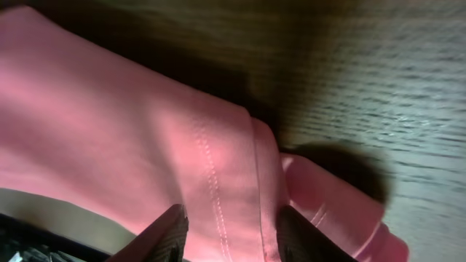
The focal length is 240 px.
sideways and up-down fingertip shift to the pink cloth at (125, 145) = Left: 4.5 cm, up: 2.3 cm.
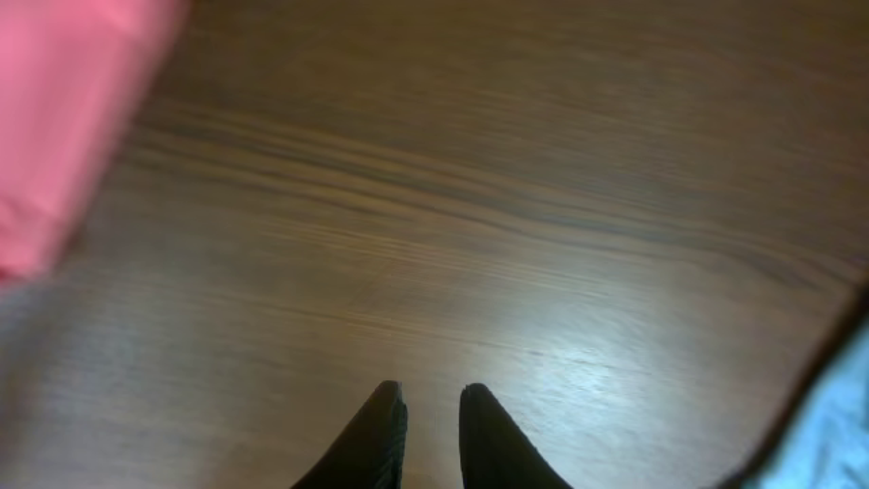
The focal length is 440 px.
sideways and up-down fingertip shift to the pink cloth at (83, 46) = Left: 16.9 cm, up: 7.0 cm.
